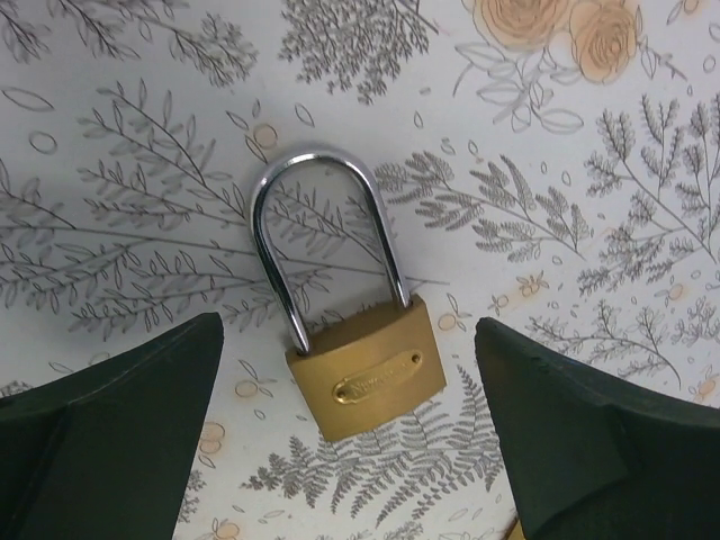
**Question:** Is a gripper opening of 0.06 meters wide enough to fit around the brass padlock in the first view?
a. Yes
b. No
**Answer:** a

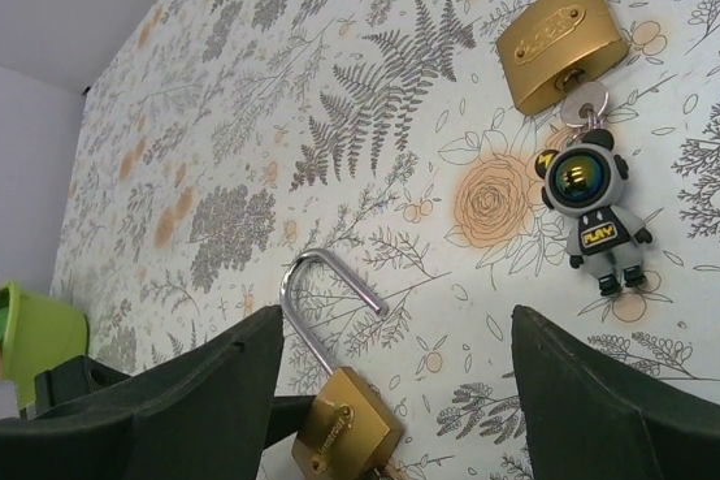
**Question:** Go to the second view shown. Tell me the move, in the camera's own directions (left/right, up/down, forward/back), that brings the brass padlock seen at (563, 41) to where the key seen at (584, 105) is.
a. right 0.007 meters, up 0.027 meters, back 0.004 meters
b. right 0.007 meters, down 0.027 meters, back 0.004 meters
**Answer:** b

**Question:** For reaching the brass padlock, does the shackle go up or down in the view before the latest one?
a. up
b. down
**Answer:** b

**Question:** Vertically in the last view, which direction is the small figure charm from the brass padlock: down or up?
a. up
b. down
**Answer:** b

